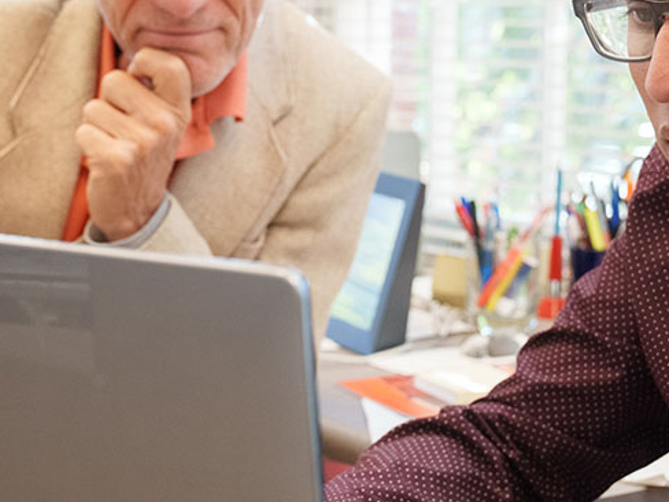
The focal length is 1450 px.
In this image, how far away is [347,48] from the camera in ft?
6.07

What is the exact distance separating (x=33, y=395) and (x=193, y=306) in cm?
9

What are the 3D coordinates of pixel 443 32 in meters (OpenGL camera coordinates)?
(0.21, 0.42, -2.79)

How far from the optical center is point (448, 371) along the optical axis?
1.80 metres

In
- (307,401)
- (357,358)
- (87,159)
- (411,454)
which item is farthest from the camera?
(357,358)

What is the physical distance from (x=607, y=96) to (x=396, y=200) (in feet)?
2.01

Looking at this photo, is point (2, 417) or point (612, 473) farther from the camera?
point (612, 473)

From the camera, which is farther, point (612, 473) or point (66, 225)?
point (66, 225)

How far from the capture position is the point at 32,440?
570 millimetres

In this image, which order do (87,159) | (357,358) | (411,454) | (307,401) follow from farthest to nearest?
(357,358) → (87,159) → (411,454) → (307,401)

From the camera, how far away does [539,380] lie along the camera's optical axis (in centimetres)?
118

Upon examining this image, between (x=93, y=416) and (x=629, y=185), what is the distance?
156 centimetres

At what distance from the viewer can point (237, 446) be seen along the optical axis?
52 cm

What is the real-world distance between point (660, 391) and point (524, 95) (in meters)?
1.52

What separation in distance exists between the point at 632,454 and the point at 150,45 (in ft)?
2.45

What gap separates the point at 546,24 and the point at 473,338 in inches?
29.1

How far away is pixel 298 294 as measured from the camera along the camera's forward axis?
50cm

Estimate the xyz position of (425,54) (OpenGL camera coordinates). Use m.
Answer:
(0.18, 0.39, -2.85)

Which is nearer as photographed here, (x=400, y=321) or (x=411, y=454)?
(x=411, y=454)

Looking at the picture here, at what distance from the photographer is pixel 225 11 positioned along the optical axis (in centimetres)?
162

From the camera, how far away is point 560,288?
79.4 inches

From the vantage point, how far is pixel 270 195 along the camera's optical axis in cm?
175

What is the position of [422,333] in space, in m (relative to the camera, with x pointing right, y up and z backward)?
(0.13, -0.13, -2.19)
